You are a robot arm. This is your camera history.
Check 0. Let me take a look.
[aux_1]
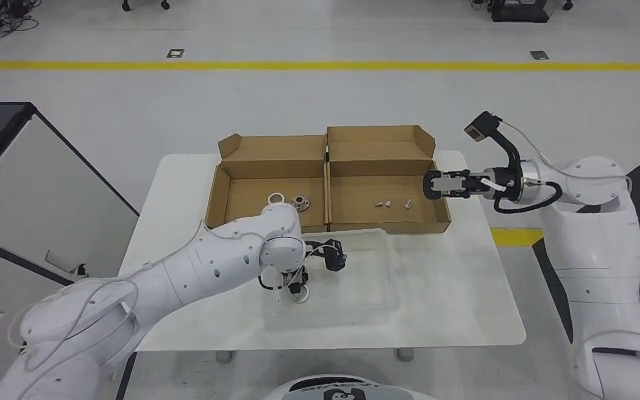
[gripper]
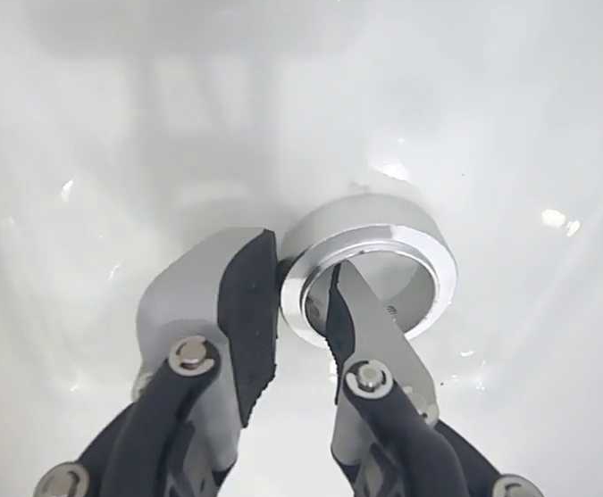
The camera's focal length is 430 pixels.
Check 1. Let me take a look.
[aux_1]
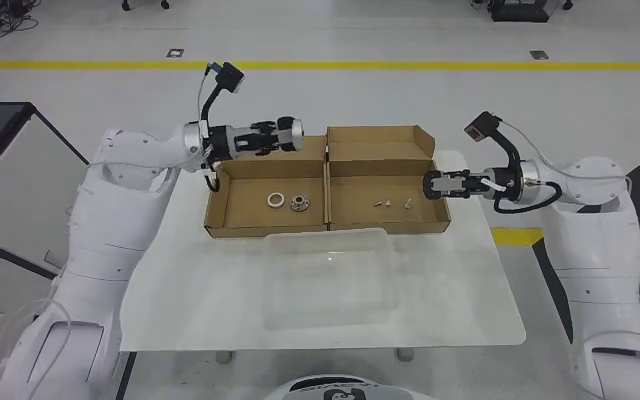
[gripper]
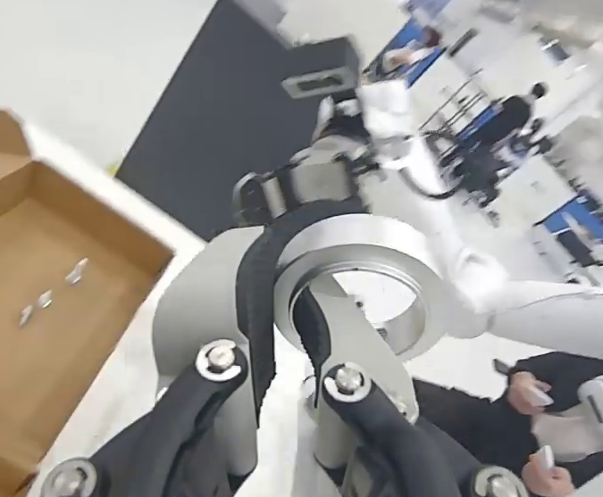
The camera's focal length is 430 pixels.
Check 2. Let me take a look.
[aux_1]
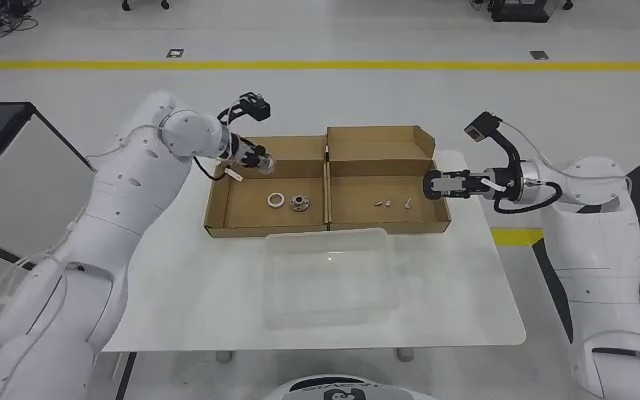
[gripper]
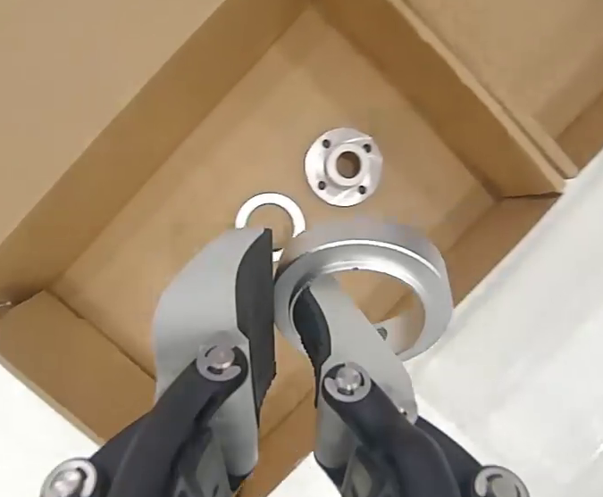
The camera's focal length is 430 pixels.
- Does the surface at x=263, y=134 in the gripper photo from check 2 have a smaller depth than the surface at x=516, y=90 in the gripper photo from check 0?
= no
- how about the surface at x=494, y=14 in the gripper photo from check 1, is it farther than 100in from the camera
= yes
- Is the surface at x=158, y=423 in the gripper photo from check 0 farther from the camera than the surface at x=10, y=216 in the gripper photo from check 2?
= no
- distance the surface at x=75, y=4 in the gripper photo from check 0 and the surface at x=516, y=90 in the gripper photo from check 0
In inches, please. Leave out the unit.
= 3.6
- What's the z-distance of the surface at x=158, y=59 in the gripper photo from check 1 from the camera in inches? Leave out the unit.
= 108.7
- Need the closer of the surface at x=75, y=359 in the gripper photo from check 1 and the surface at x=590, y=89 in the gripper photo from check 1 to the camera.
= surface at x=75, y=359 in the gripper photo from check 1
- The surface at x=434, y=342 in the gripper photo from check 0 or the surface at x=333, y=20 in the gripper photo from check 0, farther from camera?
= surface at x=434, y=342 in the gripper photo from check 0
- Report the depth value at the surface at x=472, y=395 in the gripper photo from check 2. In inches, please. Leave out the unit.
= 13.6
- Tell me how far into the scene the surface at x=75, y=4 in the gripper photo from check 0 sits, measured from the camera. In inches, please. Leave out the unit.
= 3.1
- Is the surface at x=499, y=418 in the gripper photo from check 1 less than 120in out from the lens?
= yes
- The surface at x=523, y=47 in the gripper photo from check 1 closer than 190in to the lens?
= no
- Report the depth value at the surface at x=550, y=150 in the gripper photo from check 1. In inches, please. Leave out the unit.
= 262.2
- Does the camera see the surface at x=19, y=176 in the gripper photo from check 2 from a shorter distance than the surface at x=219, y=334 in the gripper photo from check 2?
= no
